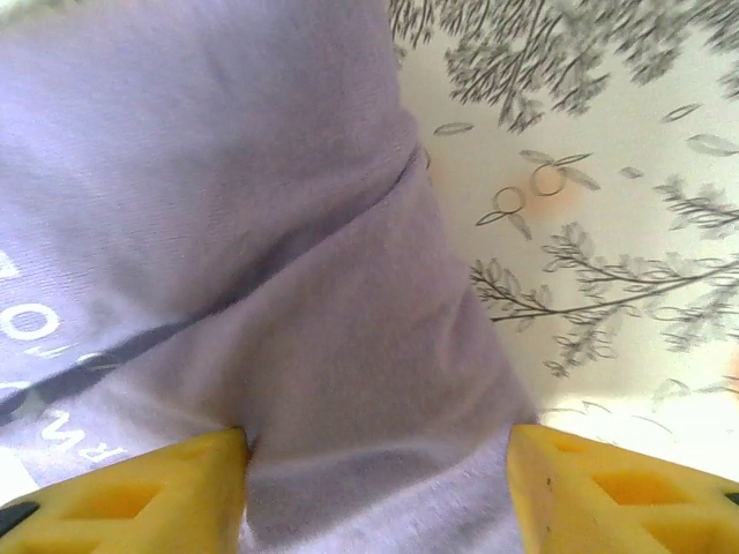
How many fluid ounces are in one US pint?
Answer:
16 fluid ounces
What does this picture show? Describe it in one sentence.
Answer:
A folded, light purple cloth with white lettering lies on a pale surface patterned with branches and leaves, with two yellow gripper fingers at the bottom of the view.
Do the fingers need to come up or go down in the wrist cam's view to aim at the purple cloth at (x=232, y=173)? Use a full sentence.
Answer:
In my own camera frame, to point at the purple cloth at (x=232, y=173) I have to go up.
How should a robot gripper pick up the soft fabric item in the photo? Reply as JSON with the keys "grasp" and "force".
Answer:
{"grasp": "pinch a fold or edge of the fabric between the fingers", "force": "light but firm enough that it doesn't slip"}
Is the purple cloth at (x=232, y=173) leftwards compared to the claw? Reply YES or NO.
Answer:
YES
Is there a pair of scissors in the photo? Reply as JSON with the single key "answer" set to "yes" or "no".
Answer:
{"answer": "no"}
